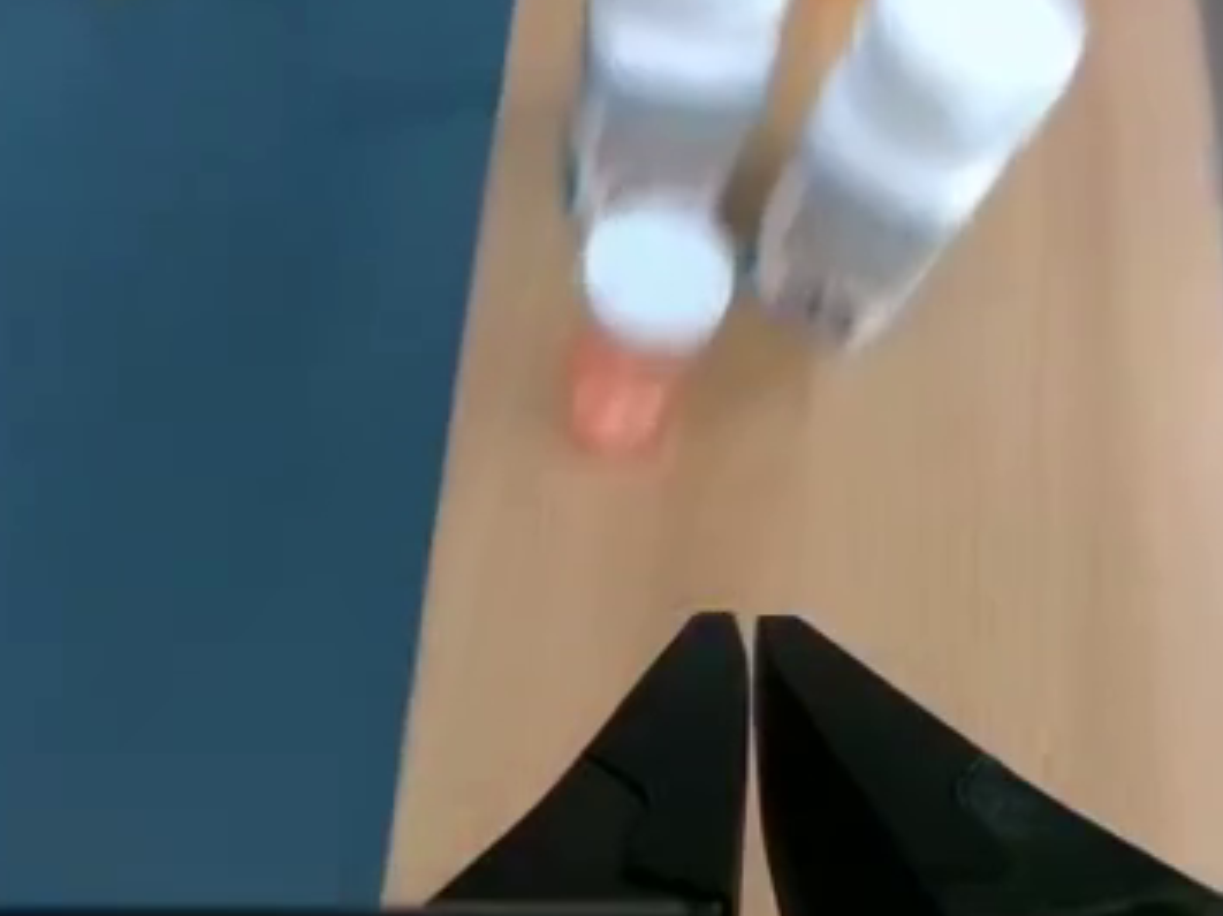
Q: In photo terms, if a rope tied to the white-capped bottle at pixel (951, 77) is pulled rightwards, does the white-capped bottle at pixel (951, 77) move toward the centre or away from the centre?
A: away from the centre
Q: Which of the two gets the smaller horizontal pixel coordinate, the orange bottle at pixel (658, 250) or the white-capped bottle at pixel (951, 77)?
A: the orange bottle
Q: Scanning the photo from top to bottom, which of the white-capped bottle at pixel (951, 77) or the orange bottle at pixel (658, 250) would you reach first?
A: the white-capped bottle
